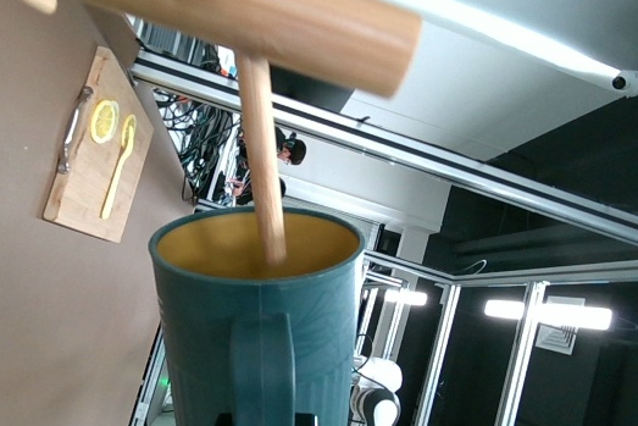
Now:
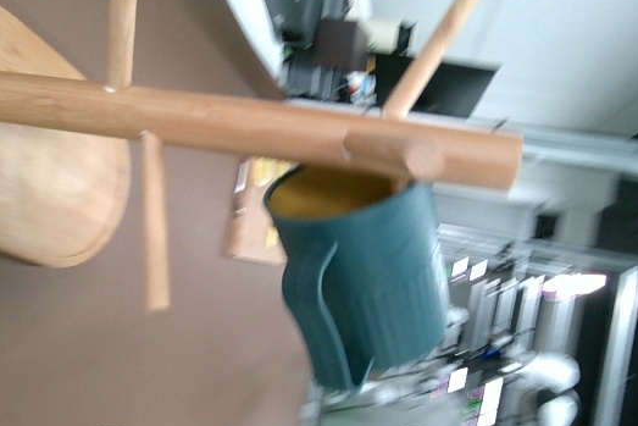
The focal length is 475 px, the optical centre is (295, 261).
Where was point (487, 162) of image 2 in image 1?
[371, 34]
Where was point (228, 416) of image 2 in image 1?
[30, 416]
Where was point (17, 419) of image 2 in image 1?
out of view
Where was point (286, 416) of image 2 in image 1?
[109, 416]
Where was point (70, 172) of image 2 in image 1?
out of view
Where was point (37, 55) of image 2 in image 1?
out of view
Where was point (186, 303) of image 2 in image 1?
out of view
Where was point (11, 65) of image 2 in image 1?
out of view
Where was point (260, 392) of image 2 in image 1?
[78, 388]
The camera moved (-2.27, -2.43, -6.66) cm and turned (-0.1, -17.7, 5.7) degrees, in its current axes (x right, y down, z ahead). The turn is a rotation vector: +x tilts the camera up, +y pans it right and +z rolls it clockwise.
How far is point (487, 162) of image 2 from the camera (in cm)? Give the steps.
Match in image 1: (371, 34)
Lens distortion: small
With the camera's turn undone = (371, 34) rotated by (0.1, 17.7, -5.7) degrees = (508, -4)
Parallax in y = -4 - 162 = -166 px
Pixels from centre = -4 - 261 = -265 px
Depth = (focal length * move down - pixels from centre * move ahead) / parallax = (475 * (-2.43) - (-265) * (-6.66)) / (-166) = (-1154.25 - 1764.9) / (-166) = -2919.15 / (-166) = 17.6 cm
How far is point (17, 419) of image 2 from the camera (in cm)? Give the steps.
Match in image 1: out of view, so can't triangulate
Estimated depth: about 35.7 cm
